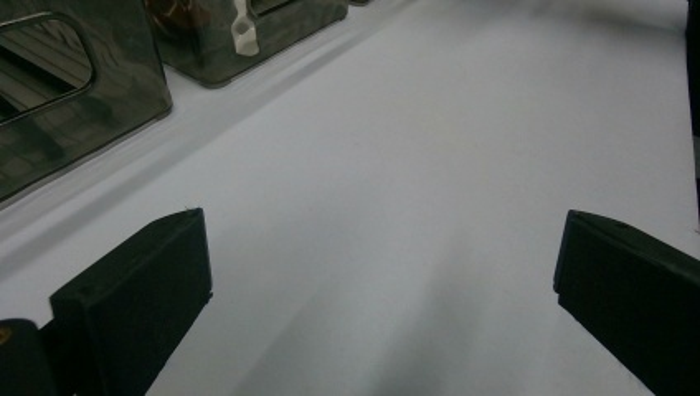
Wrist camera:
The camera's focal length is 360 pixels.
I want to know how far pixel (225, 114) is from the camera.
199 millimeters.
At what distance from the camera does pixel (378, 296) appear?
139 millimeters.
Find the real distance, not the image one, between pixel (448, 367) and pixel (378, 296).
34 millimeters.
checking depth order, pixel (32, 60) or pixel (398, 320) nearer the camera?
Pixel (398, 320).
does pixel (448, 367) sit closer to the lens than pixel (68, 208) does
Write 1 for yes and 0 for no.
1
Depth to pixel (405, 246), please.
155 millimeters.
